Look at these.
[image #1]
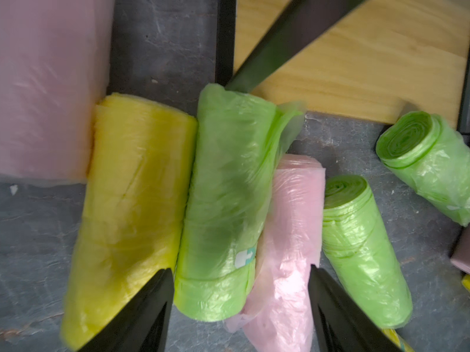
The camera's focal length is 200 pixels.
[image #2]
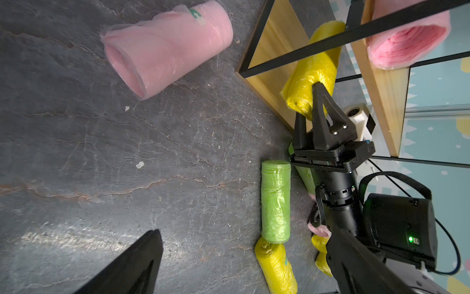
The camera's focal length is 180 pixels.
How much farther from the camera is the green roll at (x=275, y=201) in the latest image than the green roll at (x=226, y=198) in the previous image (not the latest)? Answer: 7.6 in
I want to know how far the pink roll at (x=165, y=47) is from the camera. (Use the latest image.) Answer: 6.8 in
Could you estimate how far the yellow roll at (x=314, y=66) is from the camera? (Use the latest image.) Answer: 8.7 in
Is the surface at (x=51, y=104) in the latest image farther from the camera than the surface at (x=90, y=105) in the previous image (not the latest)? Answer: Yes
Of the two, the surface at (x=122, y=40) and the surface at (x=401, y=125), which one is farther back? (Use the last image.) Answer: The surface at (x=401, y=125)
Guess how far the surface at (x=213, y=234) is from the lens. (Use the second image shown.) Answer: 10.8 in
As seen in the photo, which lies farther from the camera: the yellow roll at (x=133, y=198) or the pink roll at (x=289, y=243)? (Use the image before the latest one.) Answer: The pink roll
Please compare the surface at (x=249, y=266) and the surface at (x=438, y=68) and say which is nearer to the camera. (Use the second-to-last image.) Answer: The surface at (x=249, y=266)
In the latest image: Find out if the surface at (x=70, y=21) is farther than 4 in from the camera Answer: Yes
